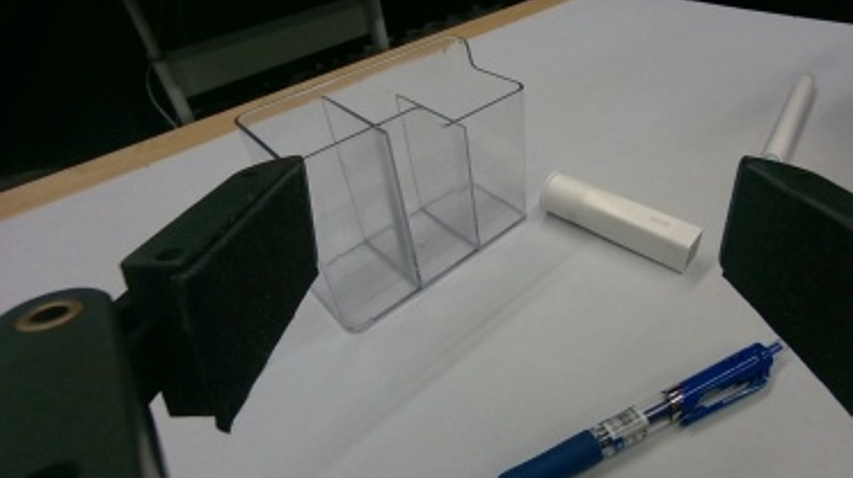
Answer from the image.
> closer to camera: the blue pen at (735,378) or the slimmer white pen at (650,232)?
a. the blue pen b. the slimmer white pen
a.
